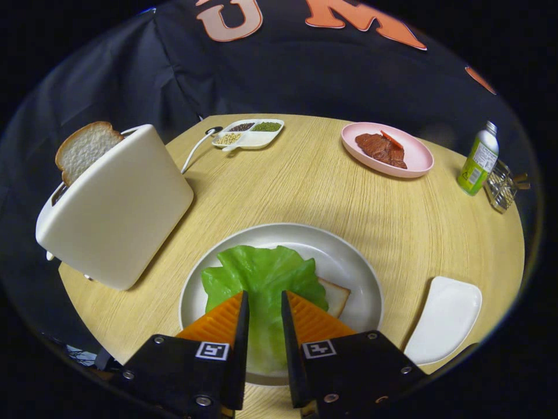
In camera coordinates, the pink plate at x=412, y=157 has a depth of 321mm.
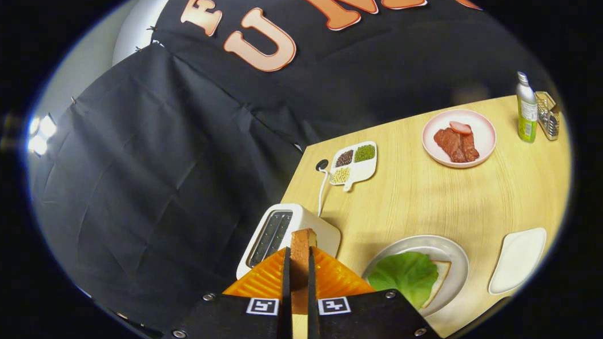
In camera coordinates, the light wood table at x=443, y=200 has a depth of 296mm.
